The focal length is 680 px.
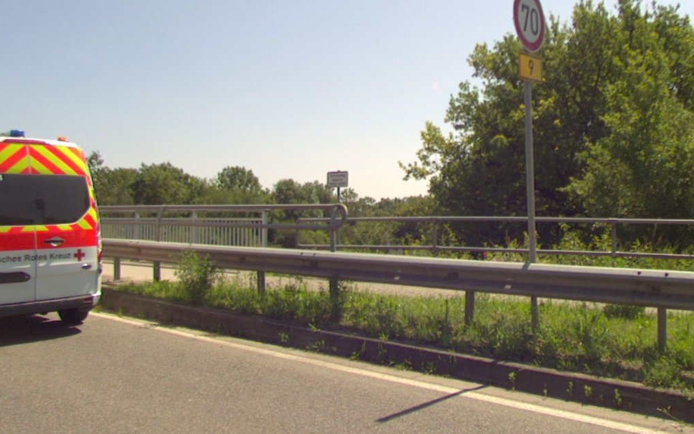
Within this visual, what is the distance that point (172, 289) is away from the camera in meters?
10.3

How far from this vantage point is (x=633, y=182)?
16483mm

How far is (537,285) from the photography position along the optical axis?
19.9ft

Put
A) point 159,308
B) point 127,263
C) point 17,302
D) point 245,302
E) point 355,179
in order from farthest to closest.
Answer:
point 355,179
point 159,308
point 245,302
point 127,263
point 17,302

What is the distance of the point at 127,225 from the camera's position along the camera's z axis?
7683mm

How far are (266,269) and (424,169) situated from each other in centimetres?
1626

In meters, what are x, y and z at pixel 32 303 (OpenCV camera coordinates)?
(-3.11, 0.83, 7.00)

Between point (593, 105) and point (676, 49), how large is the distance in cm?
403

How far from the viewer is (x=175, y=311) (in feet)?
30.5

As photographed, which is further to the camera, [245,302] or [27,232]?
[245,302]

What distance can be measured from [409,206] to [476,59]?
9.80 metres

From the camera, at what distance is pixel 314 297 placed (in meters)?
8.54

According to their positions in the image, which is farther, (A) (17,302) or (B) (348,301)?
(B) (348,301)

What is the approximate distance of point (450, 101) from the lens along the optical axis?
30333 mm

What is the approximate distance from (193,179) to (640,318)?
7312 centimetres

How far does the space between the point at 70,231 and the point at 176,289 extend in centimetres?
329

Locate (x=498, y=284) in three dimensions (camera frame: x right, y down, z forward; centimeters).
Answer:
(143, 62, 639)

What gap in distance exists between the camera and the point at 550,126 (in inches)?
872

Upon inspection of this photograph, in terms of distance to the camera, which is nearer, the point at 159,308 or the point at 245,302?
the point at 245,302

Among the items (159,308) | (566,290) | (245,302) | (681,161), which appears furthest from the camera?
(681,161)

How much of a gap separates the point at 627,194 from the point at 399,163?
866 cm

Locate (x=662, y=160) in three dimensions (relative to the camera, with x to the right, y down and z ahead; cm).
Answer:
(748, -130, 1577)

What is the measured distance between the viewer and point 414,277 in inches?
279
